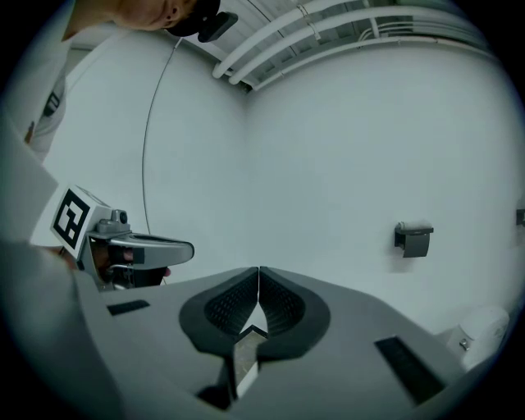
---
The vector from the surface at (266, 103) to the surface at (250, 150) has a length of 51.0 cm.
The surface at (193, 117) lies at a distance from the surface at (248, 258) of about 122.9 cm.
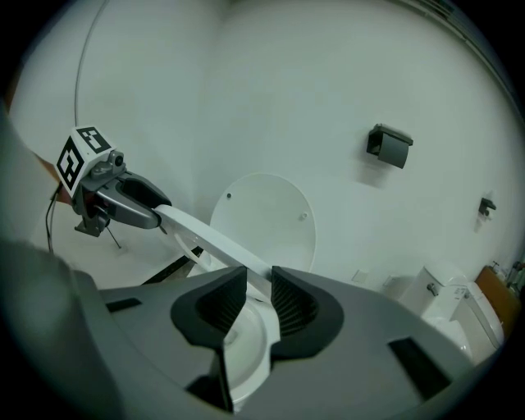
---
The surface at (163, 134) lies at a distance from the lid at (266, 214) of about 74.6 cm.
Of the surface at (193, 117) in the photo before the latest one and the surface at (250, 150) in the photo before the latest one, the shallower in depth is the surface at (193, 117) in the photo before the latest one.
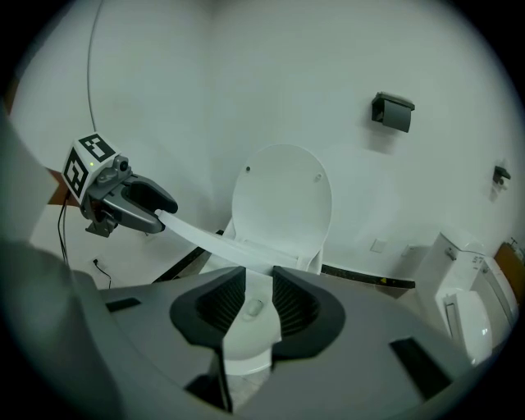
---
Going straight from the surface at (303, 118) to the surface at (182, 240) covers 108.7 cm.
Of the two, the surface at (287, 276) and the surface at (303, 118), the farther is the surface at (303, 118).
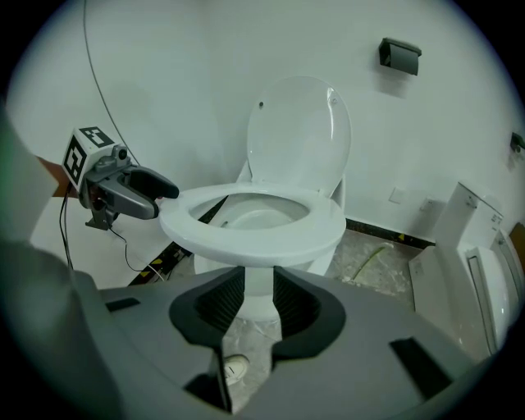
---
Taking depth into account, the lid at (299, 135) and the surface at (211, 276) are 44.6 cm apart.
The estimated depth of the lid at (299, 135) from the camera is 37.2 cm.
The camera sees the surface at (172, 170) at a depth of 63.6 cm.
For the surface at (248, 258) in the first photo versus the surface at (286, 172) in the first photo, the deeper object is the surface at (248, 258) in the first photo.
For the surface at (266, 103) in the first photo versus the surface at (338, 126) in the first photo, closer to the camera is the surface at (338, 126) in the first photo.
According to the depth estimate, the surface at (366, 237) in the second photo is 52.6 cm from the camera.
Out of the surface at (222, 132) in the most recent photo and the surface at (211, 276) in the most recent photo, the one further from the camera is the surface at (222, 132) in the most recent photo.
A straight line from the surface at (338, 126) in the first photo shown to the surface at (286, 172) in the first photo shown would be 46.4 cm long.
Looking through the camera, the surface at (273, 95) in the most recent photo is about 34.4 cm away.
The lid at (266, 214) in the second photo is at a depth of 37.6 cm.
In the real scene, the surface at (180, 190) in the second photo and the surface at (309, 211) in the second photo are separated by 82.6 cm, point to point.
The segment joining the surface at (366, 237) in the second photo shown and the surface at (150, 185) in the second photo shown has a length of 84.9 cm.
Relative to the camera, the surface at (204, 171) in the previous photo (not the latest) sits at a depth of 86.7 cm.
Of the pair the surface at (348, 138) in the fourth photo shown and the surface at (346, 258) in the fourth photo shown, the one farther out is the surface at (346, 258) in the fourth photo shown.
